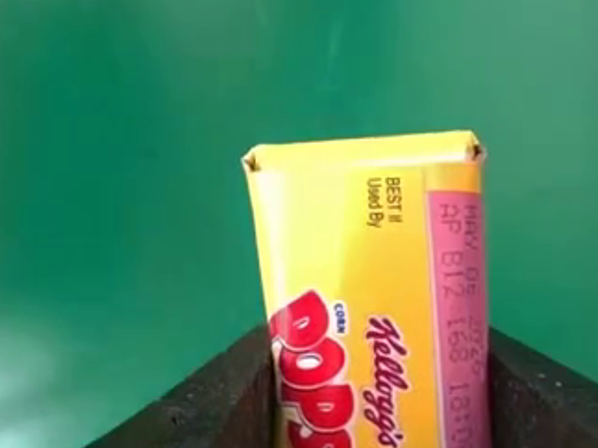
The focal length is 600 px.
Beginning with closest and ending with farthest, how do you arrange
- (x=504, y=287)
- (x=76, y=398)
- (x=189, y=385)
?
(x=189, y=385) → (x=504, y=287) → (x=76, y=398)

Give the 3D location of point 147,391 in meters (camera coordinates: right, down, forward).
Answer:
(-0.089, 0.099, 0.353)

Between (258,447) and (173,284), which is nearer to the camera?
(258,447)

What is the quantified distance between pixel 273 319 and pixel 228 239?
0.253 metres

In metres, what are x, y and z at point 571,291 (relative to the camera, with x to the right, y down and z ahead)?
(0.129, 0.032, 0.279)

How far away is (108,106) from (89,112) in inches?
0.56

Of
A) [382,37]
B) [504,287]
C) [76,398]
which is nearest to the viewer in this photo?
[504,287]

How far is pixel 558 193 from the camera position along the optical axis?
28.5cm

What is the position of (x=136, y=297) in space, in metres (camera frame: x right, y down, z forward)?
(-0.097, 0.044, 0.362)

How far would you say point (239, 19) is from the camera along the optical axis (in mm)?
356

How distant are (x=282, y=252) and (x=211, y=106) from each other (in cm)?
27.9

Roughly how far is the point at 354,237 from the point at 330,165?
0.012 m

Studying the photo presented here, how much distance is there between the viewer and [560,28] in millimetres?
293

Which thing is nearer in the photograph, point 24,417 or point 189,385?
point 189,385

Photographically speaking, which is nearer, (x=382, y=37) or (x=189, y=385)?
(x=189, y=385)

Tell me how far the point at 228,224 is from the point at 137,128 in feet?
0.288

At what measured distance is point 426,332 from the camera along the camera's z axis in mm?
87

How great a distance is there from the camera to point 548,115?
29.0 centimetres

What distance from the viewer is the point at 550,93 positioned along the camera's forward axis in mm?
291

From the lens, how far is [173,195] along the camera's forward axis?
36.0 centimetres

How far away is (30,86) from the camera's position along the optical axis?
407mm

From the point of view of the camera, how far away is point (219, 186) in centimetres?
34.9
